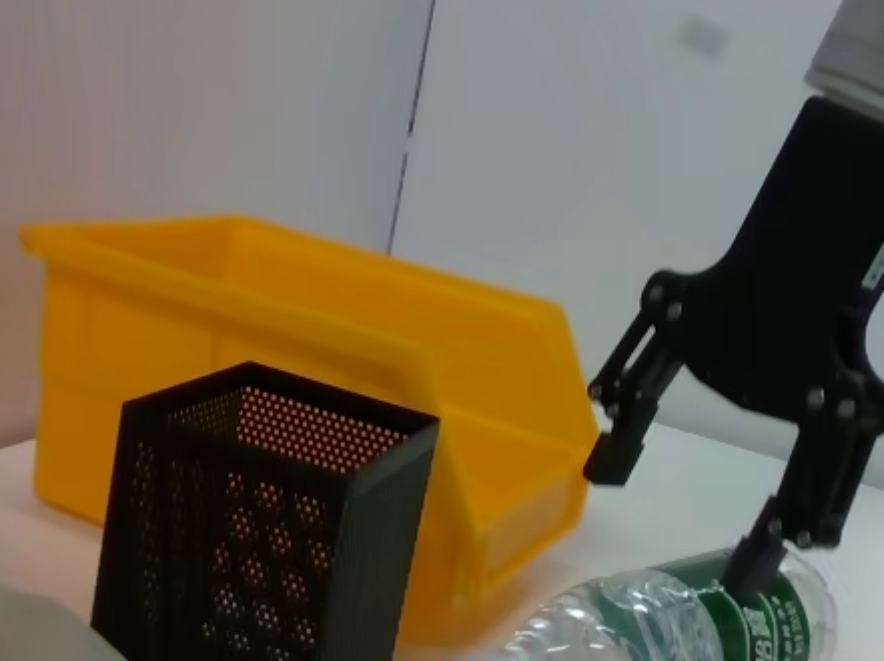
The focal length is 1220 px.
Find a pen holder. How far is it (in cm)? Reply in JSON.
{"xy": [265, 501], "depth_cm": 33.4}
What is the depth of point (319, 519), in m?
0.331
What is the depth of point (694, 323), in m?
0.365
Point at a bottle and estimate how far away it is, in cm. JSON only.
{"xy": [640, 657], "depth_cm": 40.0}
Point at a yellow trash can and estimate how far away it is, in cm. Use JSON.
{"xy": [155, 305], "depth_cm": 47.6}
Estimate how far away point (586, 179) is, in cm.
85.7
